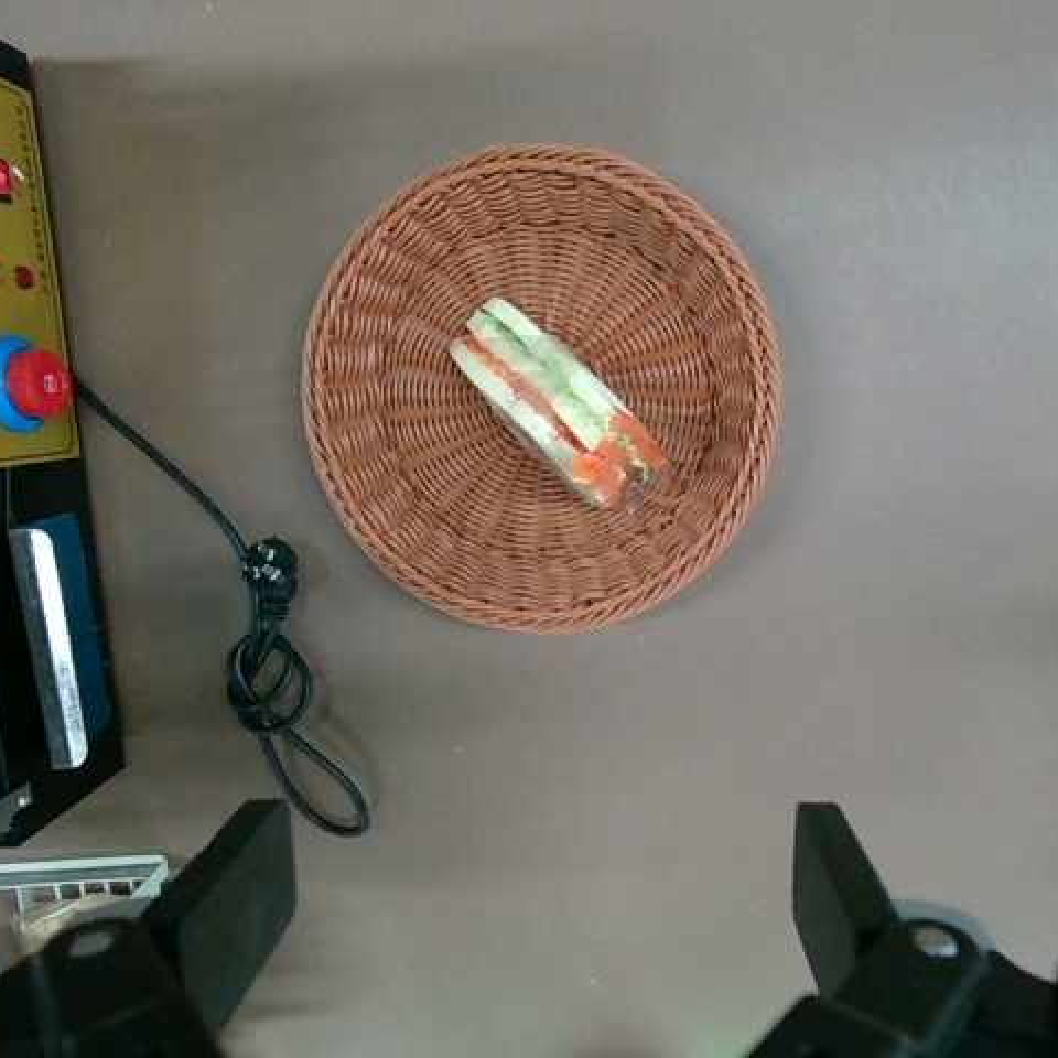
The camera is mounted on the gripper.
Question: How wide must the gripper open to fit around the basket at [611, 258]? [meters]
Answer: Best guess: 0.290 m.

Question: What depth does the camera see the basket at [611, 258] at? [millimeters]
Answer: 540 mm, roughly.

